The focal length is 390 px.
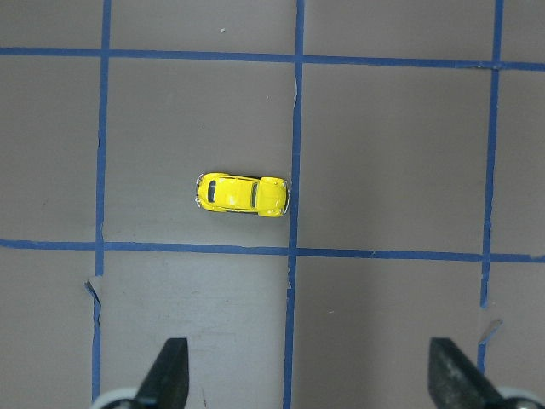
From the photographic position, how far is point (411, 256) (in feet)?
1.606

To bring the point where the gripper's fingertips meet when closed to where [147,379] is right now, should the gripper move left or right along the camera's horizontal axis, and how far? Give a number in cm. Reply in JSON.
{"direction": "left", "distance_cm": 5.0}

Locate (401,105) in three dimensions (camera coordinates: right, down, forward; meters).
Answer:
(0.155, -0.122, 0.486)

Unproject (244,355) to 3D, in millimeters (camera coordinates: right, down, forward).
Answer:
(-39, 190, 492)

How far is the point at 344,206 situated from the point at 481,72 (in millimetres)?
236

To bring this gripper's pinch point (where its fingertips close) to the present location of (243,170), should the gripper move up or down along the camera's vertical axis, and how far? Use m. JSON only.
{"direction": "up", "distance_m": 0.100}

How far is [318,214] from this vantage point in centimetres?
49.0

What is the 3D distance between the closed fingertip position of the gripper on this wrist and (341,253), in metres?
0.337

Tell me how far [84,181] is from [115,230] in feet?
0.236

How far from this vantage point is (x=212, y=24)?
19.11 inches

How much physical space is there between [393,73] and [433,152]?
0.108 metres

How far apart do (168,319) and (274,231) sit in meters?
0.172

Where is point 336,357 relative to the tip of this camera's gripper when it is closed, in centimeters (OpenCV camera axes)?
(6.4, 13.3, 33.1)

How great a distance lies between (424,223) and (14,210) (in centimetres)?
51.1

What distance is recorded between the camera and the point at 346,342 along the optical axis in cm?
49.1

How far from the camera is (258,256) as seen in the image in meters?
0.491

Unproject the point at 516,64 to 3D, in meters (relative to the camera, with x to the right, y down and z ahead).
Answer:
(0.297, -0.172, 0.485)

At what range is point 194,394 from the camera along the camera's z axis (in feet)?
1.616

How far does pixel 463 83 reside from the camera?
1.593 ft

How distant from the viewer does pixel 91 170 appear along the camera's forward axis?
48.8 centimetres

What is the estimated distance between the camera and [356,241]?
490 millimetres

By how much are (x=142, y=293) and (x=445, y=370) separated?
1.403ft
